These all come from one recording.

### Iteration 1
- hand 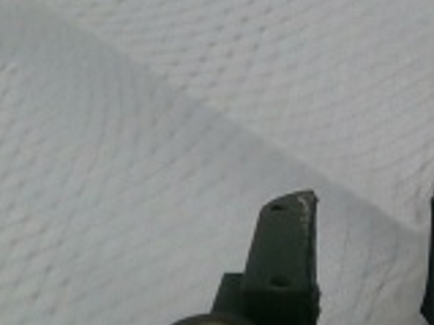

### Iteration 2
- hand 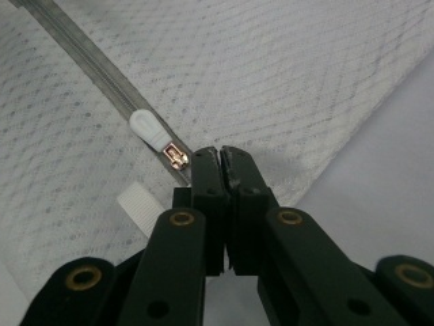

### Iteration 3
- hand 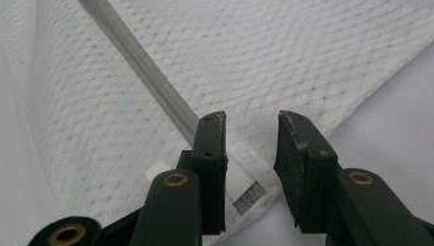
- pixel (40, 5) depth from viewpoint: 8.9 inches.
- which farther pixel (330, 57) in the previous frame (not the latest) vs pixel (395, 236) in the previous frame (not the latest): Pixel (330, 57) in the previous frame (not the latest).
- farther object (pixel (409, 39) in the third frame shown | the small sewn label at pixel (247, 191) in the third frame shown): Pixel (409, 39) in the third frame shown.
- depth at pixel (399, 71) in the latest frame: 4.9 inches.
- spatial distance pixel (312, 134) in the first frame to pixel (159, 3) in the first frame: 2.9 inches.
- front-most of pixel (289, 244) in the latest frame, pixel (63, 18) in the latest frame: Pixel (289, 244) in the latest frame.
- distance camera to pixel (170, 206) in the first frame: 6.2 inches.
